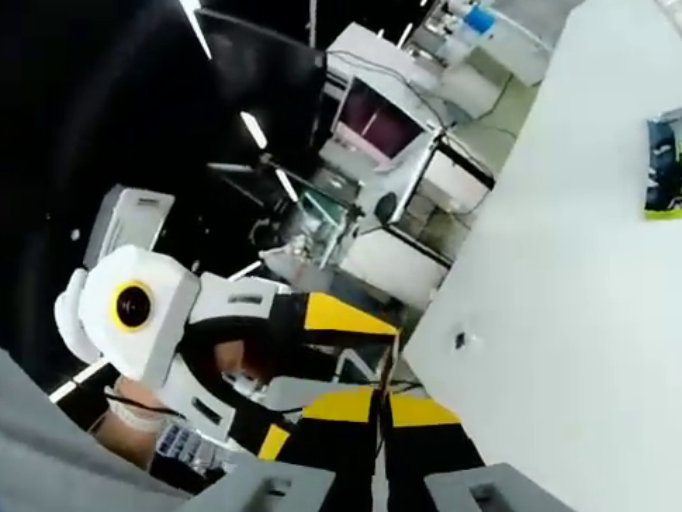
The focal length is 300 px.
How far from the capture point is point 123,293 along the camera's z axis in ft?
0.397

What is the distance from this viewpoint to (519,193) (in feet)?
1.359

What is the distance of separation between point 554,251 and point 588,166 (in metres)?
0.131

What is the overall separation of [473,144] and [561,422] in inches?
132.60

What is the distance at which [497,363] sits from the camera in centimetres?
28.3

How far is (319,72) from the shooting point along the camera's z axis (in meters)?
0.530

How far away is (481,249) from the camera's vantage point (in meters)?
0.448

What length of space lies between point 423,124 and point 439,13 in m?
5.489

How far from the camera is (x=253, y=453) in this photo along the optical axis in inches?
4.62

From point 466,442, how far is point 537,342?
0.808 feet

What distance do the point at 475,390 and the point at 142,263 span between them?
1.106ft

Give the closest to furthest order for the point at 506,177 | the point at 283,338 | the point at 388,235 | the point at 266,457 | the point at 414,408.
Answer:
the point at 414,408, the point at 266,457, the point at 283,338, the point at 506,177, the point at 388,235

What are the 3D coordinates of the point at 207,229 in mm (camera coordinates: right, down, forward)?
(-1976, -373, 4062)

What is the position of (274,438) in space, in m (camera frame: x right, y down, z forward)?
(-0.033, 0.084, 0.117)

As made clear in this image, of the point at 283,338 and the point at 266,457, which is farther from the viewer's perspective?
the point at 283,338

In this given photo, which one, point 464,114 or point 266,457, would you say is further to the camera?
point 464,114

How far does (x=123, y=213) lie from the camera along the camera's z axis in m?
1.890

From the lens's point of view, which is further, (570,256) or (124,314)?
(570,256)

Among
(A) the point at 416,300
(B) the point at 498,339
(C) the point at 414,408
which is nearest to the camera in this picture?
(C) the point at 414,408

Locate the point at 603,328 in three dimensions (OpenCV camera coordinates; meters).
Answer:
(0.219, 0.063, 0.173)

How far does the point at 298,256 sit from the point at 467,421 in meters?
1.936

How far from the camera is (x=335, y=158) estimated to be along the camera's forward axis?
16.537ft

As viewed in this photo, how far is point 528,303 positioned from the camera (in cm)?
28.6
